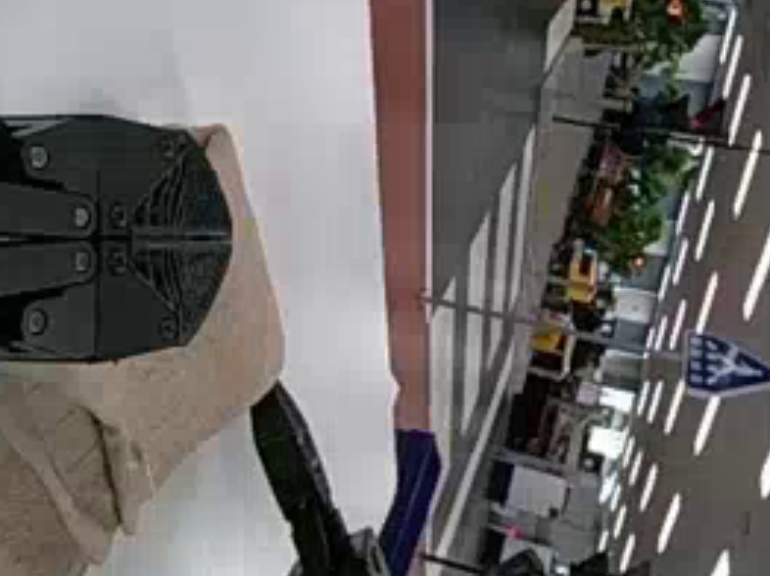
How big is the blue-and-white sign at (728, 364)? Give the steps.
Real span: about 44.4 cm
Endpoints: (686, 364), (768, 364)
Apparent span = 768 - 686 = 82 px
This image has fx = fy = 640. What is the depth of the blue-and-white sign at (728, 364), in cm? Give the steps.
Distance from the camera = focal length * real span / apparent span = 640 * 44.4 / 82 = 346.5 cm
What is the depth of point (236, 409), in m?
0.378
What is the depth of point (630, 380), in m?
9.778
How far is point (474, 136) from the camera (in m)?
4.196
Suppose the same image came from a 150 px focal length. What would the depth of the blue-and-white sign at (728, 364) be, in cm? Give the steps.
Distance from the camera = focal length * real span / apparent span = 150 * 44.4 / 82 = 81.2 cm
